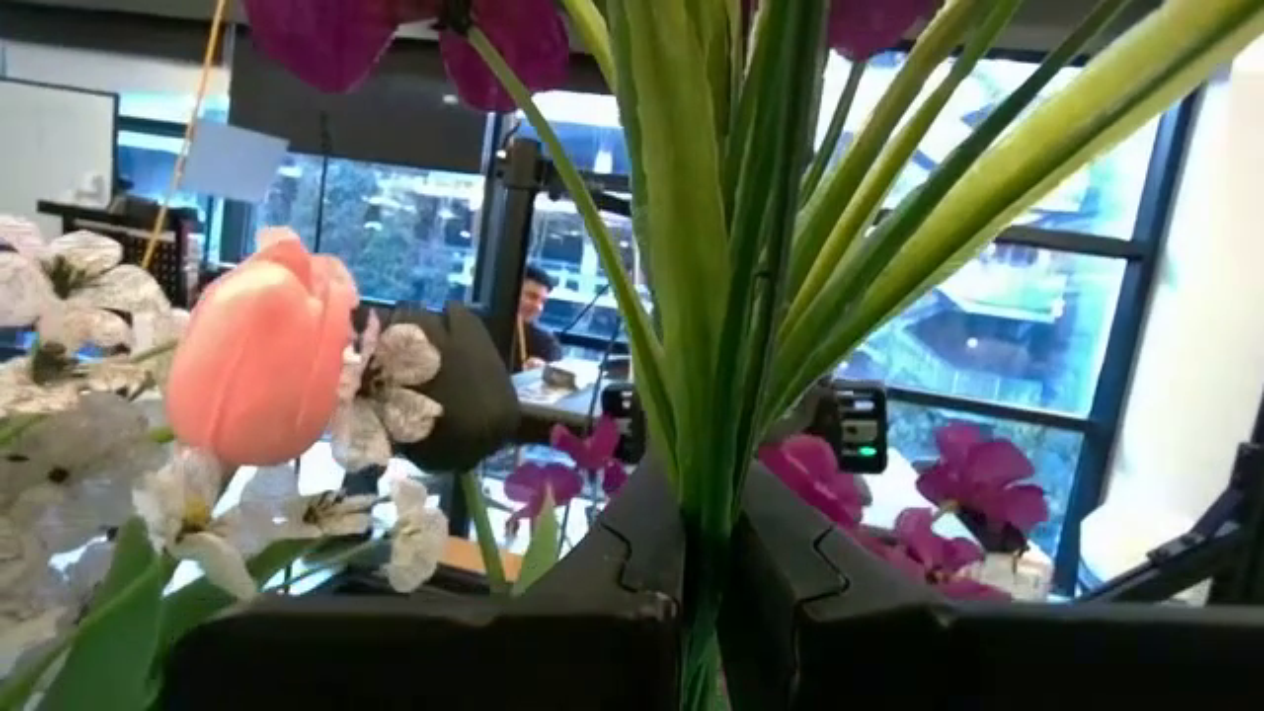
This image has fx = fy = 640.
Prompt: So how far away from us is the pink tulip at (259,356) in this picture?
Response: around 12.6 centimetres

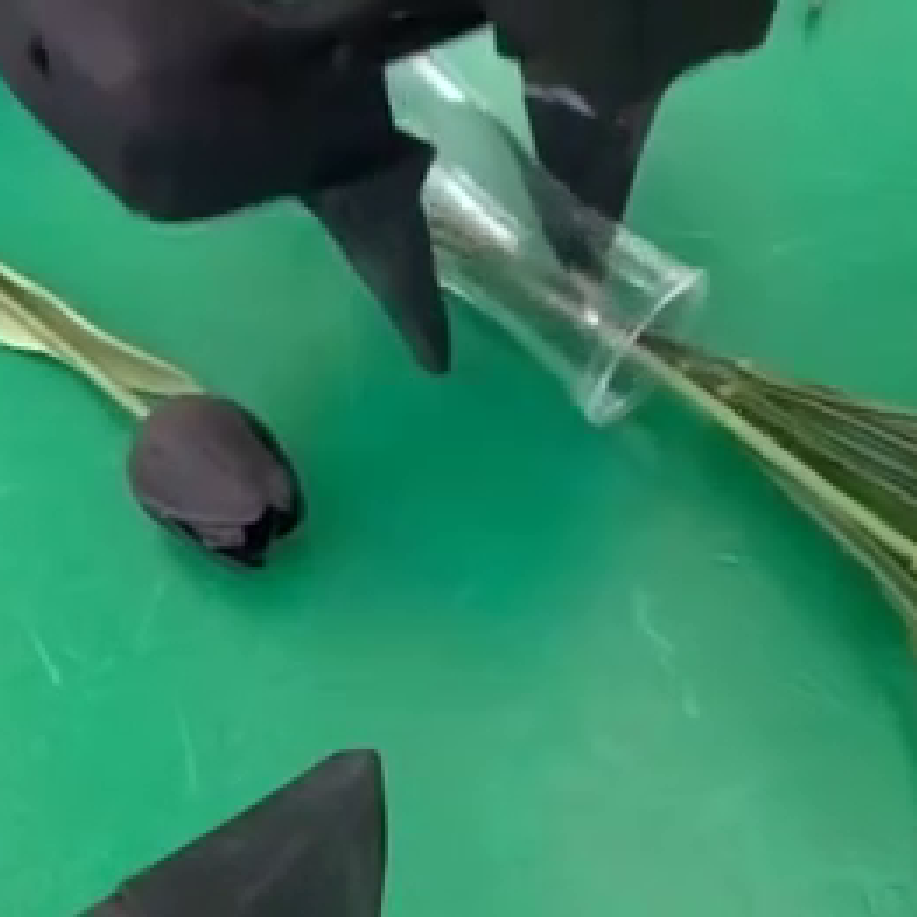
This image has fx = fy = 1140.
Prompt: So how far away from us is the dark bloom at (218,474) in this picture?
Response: around 26.9 centimetres

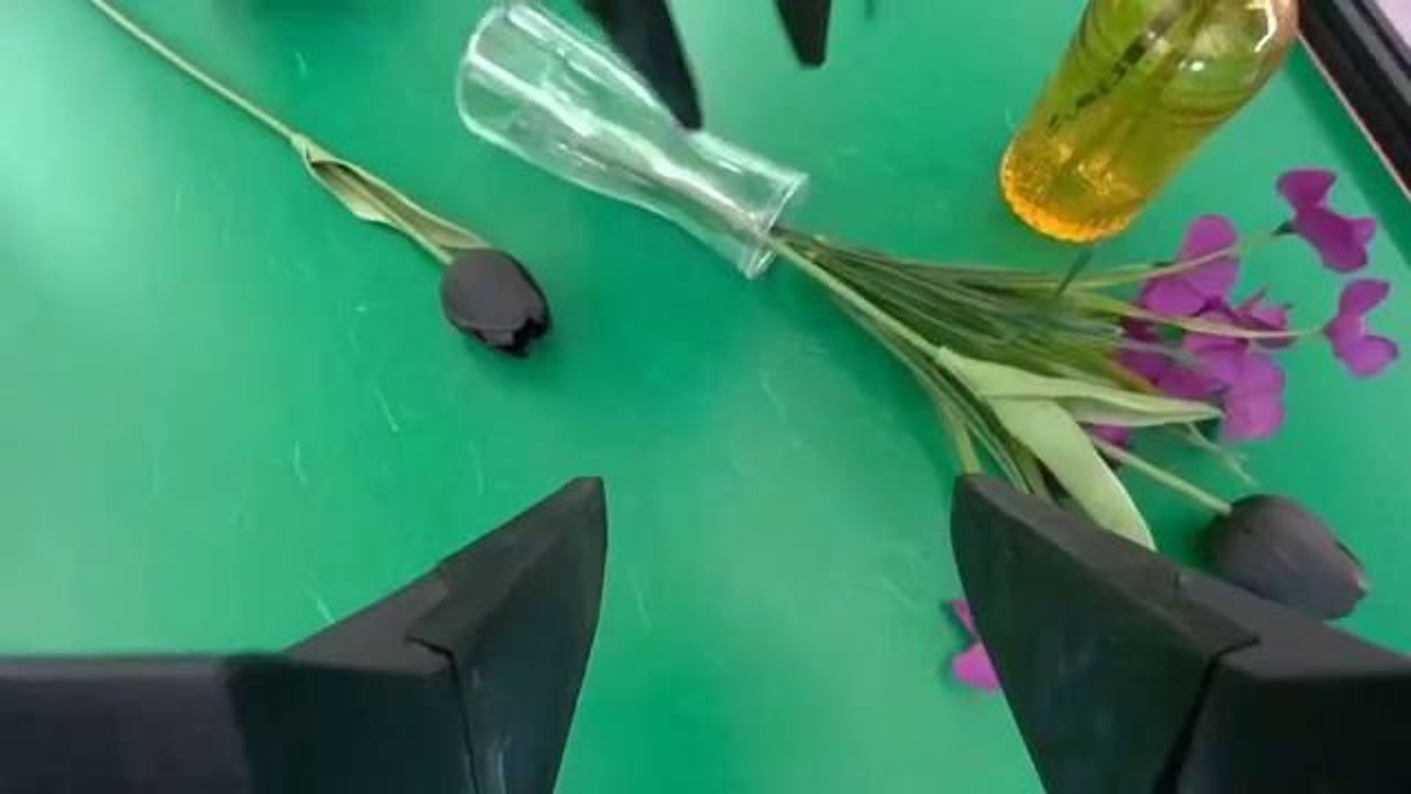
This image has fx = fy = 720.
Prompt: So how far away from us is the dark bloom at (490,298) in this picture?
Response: around 26.9 centimetres

